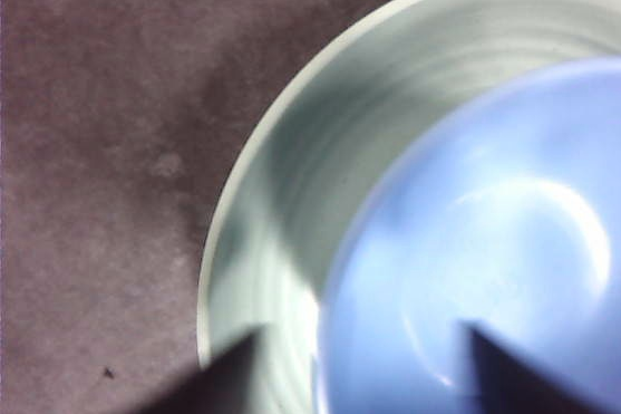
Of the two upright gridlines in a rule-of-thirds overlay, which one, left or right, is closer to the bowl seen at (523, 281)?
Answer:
right
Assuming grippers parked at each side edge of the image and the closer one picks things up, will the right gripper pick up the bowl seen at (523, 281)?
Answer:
yes
